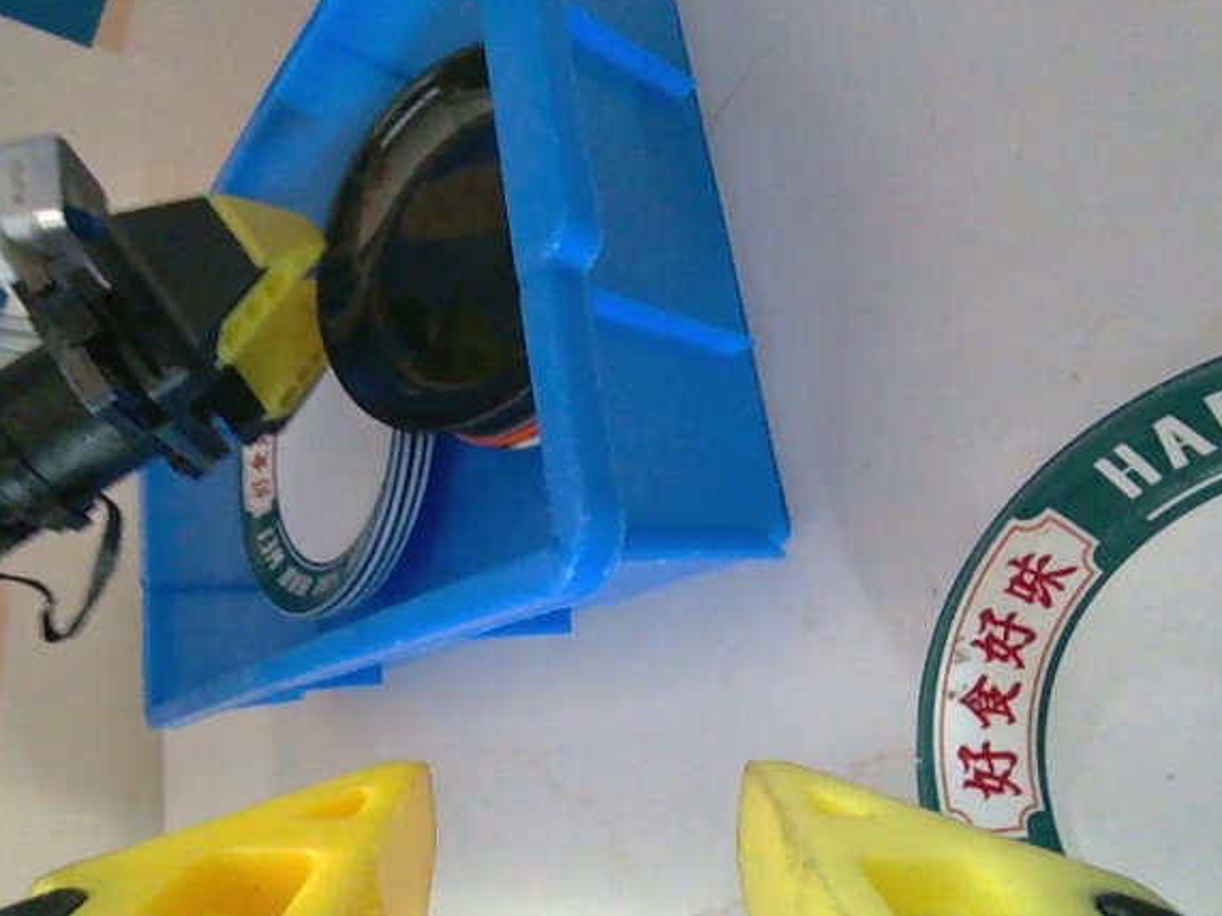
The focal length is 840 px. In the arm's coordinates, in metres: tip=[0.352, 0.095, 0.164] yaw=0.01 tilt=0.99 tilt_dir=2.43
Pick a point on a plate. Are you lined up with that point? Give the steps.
Plate: pixel (1090, 711)
Spot straight below the gripper: (1071, 705)
Gap right in the picture ~ 0.004 m
Gap up in the picture ~ -0.001 m
Picture right, in the arm's axes = (cos(yaw), sin(yaw)) = (cos(0.01), sin(0.01)) = (1.000, 0.010)
Picture up, in the arm's axes = (-sin(yaw), cos(yaw)) = (-0.010, 1.000)
Move = gap right * picture right + gap up * picture up = 0.004 * (1.000, 0.010) + (-0.001) * (-0.010, 1.000) = (0.004, -0.001) m
Target = tip + move = (0.352, 0.095) + (0.004, -0.001) = (0.356, 0.094) m
Length of the move = sqrt(0.004**2 + (-0.001)**2) = 0.004 m
Lined up (within 0.02 m)? 0.004 < 0.02, so yes
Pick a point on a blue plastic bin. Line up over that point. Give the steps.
Blue plastic bin: pixel (649, 486)
Spot straight below the gripper: (1071, 705)
Gap right in the picture ~ -0.071 m
Gap up in the picture ~ 0.051 m
Picture right, in the arm's axes = (cos(yaw), sin(yaw)) = (cos(0.01), sin(0.01)) = (1.000, 0.010)
Picture up, in the arm's axes = (-sin(yaw), cos(yaw)) = (-0.010, 1.000)
Move = gap right * picture right + gap up * picture up = -0.071 * (1.000, 0.010) + 0.051 * (-0.010, 1.000) = (-0.072, 0.050) m
Target = tip + move = (0.352, 0.095) + (-0.072, 0.050) = (0.280, 0.145) m
Length of the move = sqrt((-0.072)**2 + 0.050**2) = 0.088 m
Already lined up (within 0.02 m)? 0.088 >= 0.02, so no
